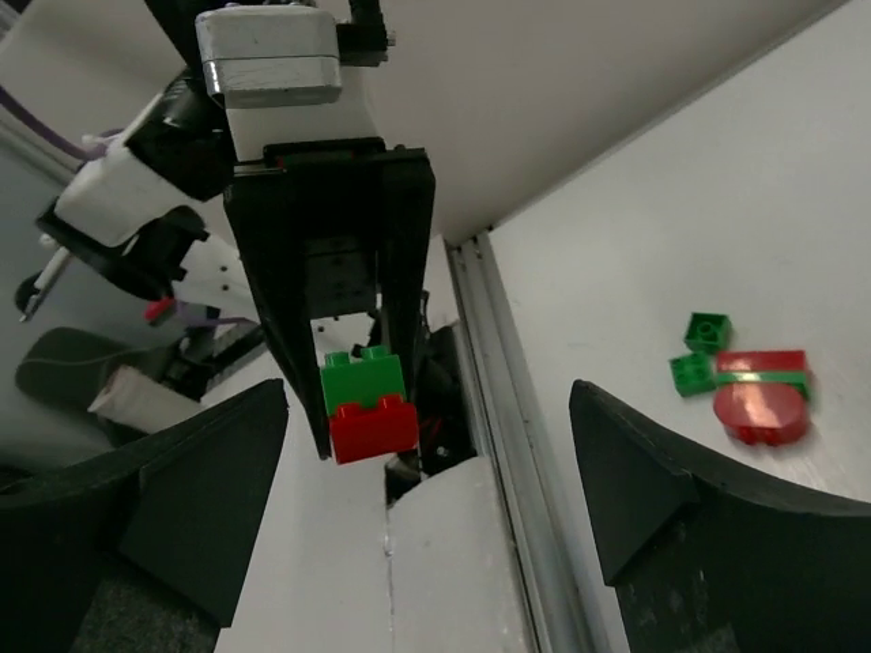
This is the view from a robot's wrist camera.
**Question:** Does the end effector need a leftward or rightward shift to align with the tiny green brick seen at (709, 332)?
**Answer:** right

**Question:** would 10 cm of forward travel leave the gripper short of the tiny green brick seen at (709, 332)
**Answer:** yes

